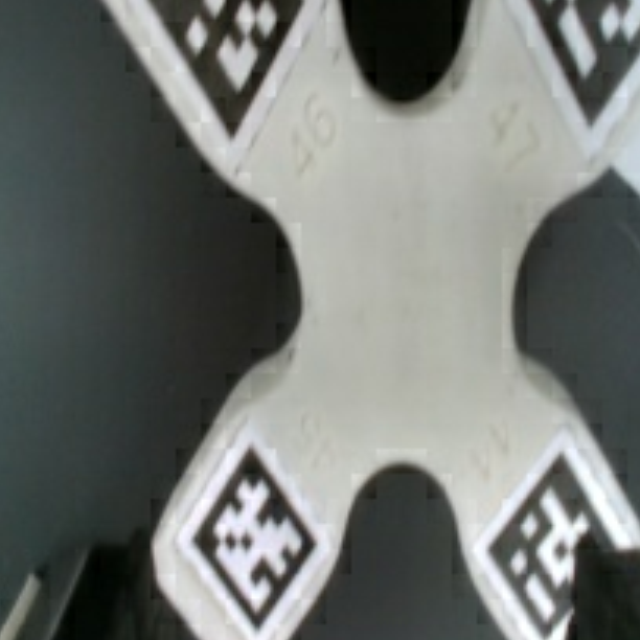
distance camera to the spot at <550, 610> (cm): 10.7
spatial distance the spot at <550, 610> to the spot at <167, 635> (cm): 11.8
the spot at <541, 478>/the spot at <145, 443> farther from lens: spot at <145, 443>
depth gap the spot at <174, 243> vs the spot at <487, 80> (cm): 5.2
